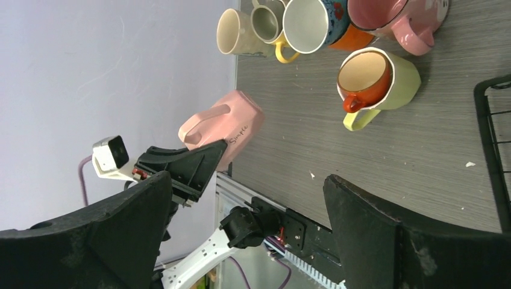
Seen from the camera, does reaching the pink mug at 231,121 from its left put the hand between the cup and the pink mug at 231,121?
no
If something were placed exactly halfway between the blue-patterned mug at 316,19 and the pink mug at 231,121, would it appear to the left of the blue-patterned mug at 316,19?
yes
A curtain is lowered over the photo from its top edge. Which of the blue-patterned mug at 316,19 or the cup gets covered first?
the blue-patterned mug
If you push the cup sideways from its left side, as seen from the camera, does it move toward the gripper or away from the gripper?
away from the gripper
